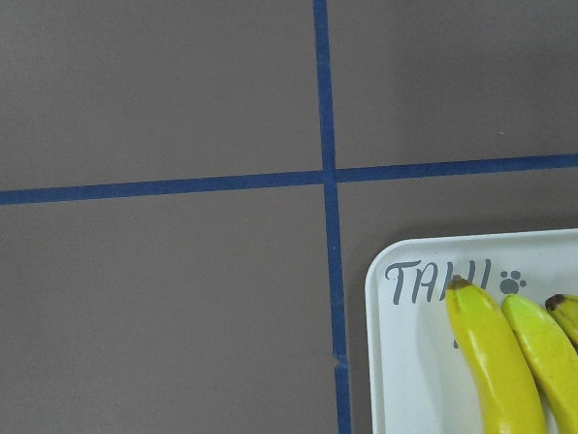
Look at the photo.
Tell me how far into the scene the point at 484,129 sits, measured from the camera. Give it in inches.
13.0 inches
Estimate the distance between the camera and the point at 490,266. Give it in inches.
13.1 inches
What's the range from the camera to the point at 365,424? Give it in inches.
13.1 inches
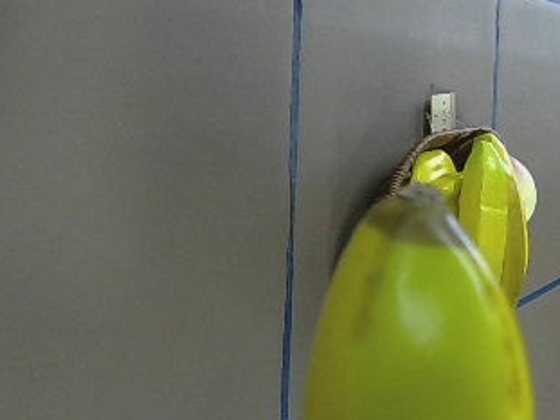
Tell me how far into the scene the point at 330,15 sits, measured from the camera. Give it in inches.
26.1 inches
Estimate the distance between the camera and the point at 218,276. Give it in inches.
23.0 inches
What's the range from the camera to the point at 179,141? Give it in inches.
21.2 inches
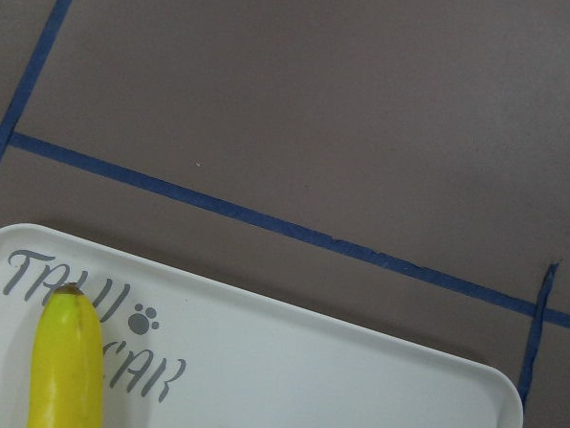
Tell me how far into the scene the point at 120,132 sits, measured from the camera. Give it in inches.
12.1 inches
Estimate the distance between the camera and the point at 38,28. Give it in inches.
12.2 inches
What's the range from the camera to the point at 160,119? Give it in inches.
12.3 inches
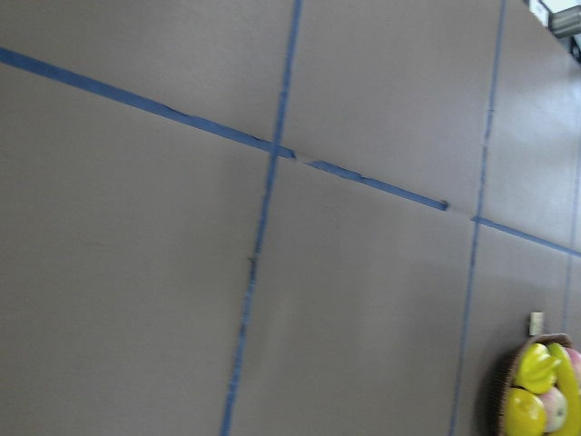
Tell me how far into the scene the point at 560,381 sits, measured from the camera. Give it in inches.
27.2 inches
Estimate the distance between the camera and the point at 143,301. Give it in inches.
13.0 inches
What's the range from the camera to the point at 369,266? Give it in inches.
19.5 inches
